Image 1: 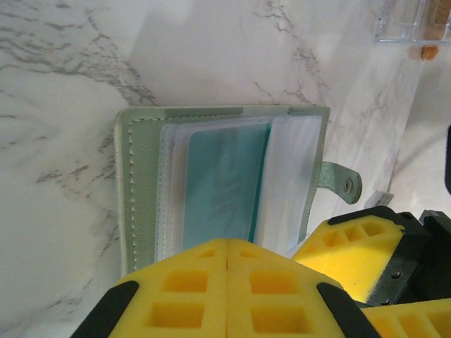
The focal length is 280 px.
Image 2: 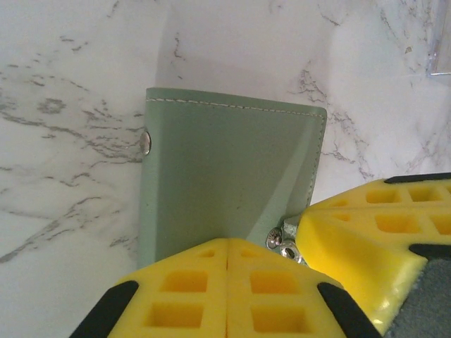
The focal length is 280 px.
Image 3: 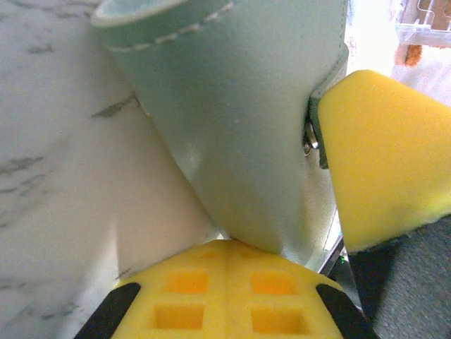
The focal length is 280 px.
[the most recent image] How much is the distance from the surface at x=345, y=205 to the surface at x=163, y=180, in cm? Estimated: 4.1 cm.
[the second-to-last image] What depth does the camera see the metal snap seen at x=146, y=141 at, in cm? Estimated at 7.9 cm.
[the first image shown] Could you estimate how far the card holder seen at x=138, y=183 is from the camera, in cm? Maybe 8.7 cm.
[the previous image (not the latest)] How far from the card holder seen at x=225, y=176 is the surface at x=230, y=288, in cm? Around 3.6 cm, point to point.
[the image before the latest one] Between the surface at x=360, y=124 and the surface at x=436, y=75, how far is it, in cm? Roughly 17.1 cm in a straight line.
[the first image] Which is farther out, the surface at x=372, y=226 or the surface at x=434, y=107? The surface at x=434, y=107 is farther.
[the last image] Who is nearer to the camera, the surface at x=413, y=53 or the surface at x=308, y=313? The surface at x=308, y=313, by the look of it.
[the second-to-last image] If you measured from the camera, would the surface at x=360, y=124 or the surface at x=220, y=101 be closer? The surface at x=220, y=101, it seems.
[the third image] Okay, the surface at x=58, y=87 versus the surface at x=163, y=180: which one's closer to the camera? The surface at x=58, y=87, by the look of it.
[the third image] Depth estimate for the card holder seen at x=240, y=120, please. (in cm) Somewhere near 5.5 cm.
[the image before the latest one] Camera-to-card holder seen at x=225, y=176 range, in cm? Maybe 8.9 cm.
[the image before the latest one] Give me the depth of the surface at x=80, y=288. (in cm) Approximately 8.2 cm.
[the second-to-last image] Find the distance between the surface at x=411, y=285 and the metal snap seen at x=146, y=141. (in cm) Roughly 7.8 cm.
